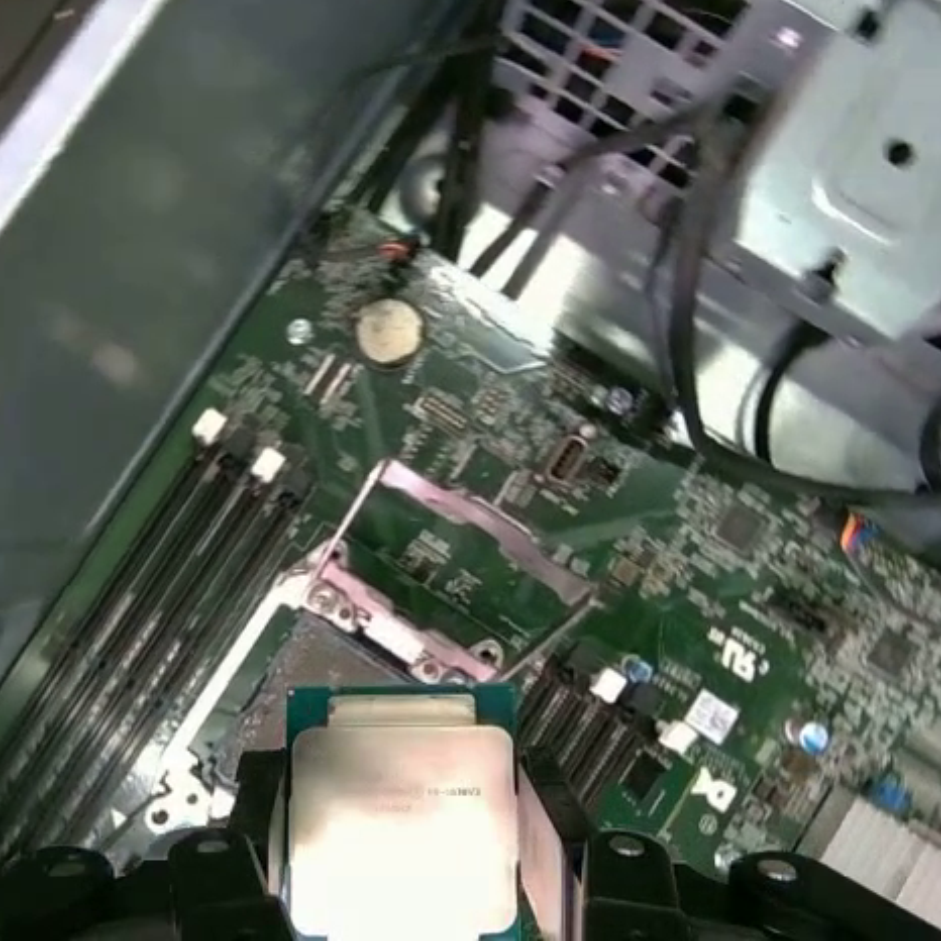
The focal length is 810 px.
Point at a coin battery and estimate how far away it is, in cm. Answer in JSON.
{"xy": [390, 334], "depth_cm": 24.4}
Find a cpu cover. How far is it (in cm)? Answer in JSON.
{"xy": [465, 548], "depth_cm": 24.4}
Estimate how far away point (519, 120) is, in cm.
27.2
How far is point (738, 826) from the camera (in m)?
0.237
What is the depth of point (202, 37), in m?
0.140
